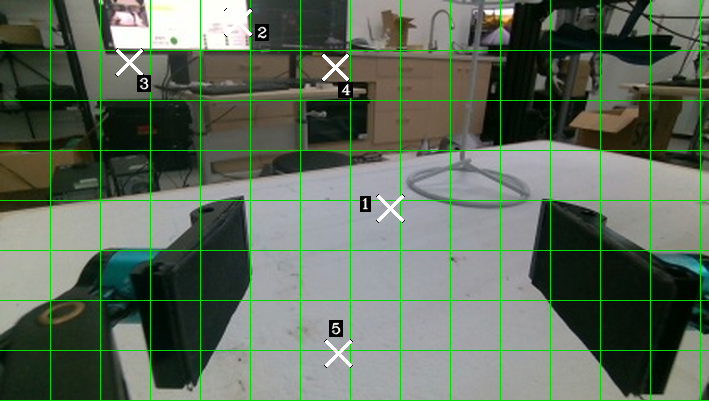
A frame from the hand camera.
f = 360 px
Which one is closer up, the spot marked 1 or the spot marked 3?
The spot marked 1.

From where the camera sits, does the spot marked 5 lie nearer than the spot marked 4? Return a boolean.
True

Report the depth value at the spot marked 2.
Roughly 1635 millimetres.

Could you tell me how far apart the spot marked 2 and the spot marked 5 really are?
Roughly 1777 millimetres.

